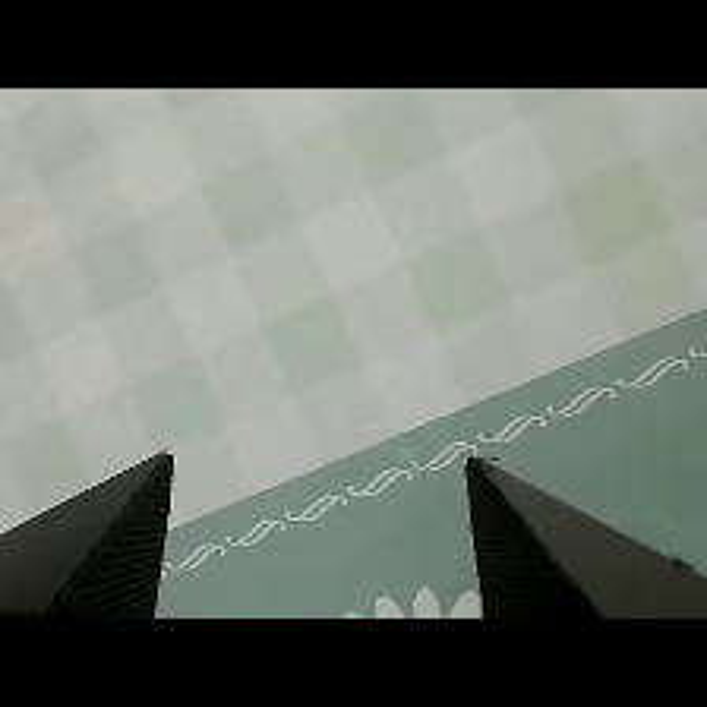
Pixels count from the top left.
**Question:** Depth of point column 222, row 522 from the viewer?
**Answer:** 38.7 centimeters

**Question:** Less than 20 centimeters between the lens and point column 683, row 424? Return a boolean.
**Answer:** false

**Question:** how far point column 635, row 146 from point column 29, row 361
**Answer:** 31.9 centimeters

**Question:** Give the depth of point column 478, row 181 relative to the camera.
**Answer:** 36.1 centimeters

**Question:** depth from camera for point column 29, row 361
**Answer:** 39.9 centimeters

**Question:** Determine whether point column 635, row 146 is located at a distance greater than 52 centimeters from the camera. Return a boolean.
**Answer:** false

